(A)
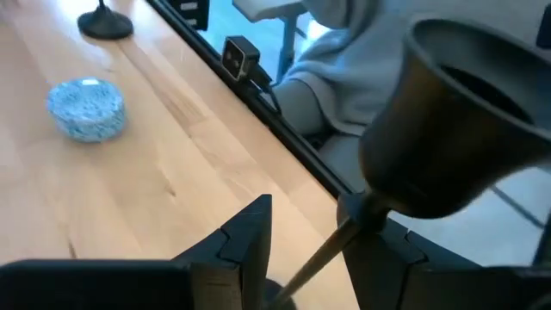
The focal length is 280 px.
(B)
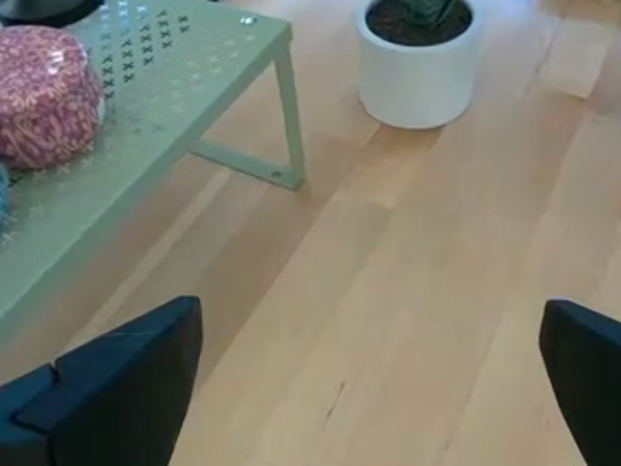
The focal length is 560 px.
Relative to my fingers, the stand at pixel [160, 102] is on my left.
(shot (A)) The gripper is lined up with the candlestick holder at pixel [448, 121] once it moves 0.02 m right and 0.04 m up.
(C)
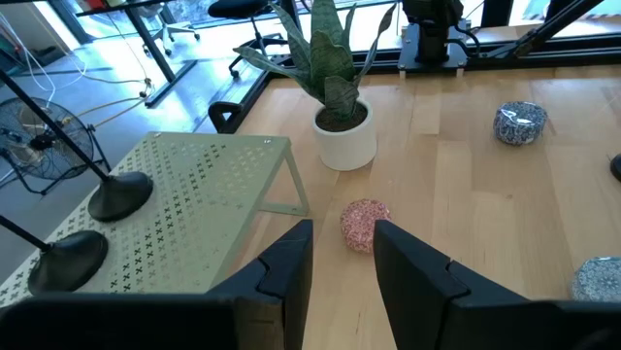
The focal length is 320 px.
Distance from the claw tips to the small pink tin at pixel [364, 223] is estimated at 0.27 m.
